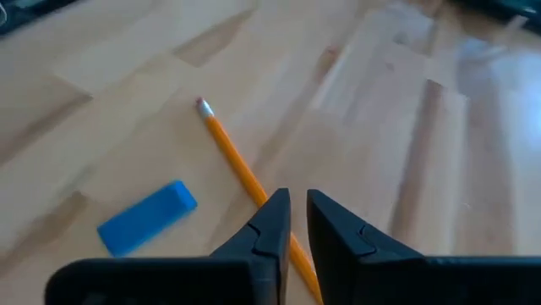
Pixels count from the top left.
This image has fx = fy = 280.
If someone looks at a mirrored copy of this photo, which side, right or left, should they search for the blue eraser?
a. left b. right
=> b. right
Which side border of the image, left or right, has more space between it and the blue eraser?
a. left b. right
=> b. right
